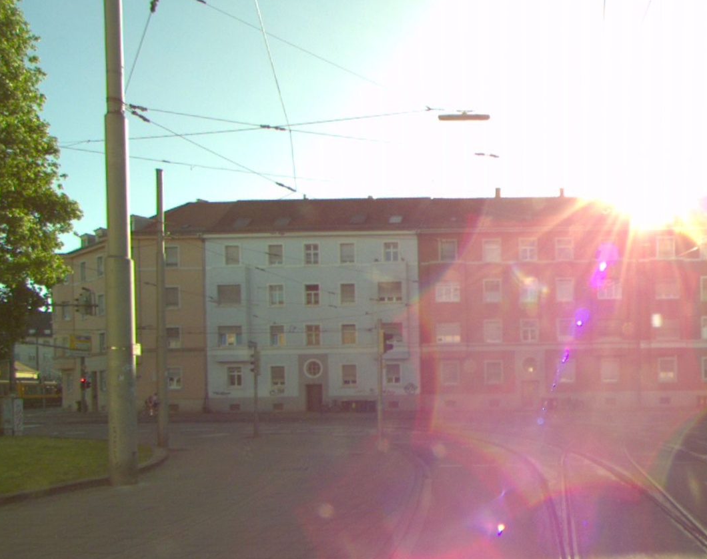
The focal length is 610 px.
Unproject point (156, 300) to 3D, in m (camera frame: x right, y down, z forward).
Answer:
(-5.26, 0.78, 20.48)

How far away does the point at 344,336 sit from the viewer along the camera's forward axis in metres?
53.5

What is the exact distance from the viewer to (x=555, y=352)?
47699 millimetres

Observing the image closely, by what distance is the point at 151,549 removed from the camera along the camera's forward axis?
744 cm

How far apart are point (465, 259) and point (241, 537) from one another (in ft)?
148

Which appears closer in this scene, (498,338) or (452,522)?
(452,522)

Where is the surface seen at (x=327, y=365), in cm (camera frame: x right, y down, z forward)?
(-171, 717, 5344)

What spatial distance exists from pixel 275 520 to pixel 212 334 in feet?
162

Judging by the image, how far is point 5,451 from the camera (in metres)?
19.3

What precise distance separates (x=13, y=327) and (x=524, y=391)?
35263mm

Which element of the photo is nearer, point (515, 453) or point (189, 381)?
point (515, 453)

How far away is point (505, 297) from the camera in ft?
163

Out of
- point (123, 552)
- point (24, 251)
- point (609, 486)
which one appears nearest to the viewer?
point (123, 552)

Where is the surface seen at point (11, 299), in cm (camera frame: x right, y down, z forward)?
(-945, 92, 2225)

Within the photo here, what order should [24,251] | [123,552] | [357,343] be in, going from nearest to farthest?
[123,552] → [24,251] → [357,343]

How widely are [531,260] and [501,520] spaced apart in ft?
147

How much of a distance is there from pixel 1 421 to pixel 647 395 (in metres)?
40.1

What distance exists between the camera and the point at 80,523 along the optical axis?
925 cm

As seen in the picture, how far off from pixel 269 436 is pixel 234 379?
119ft

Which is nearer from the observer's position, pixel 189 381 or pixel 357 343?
pixel 357 343

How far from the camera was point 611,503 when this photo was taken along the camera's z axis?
25.0 feet

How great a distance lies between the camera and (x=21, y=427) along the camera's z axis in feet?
85.5

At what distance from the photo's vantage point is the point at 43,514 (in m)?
10.0
